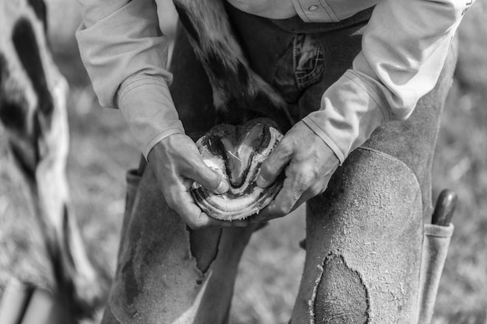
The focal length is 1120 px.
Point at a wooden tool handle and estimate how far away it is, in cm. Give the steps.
Position in the image: (444, 208)
Edges: (439, 224), (450, 190)
Apparent span = √((450 − 439)² + (224 − 190)²) = 36 px
Physical span ≈ 5.0 cm
Distance from the camera = focal length × physical span / apparent span = 1120 × 5.0 / 36 = 155.6 cm
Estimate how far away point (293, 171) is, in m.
1.355
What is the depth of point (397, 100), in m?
1.356
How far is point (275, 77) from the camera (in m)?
1.537
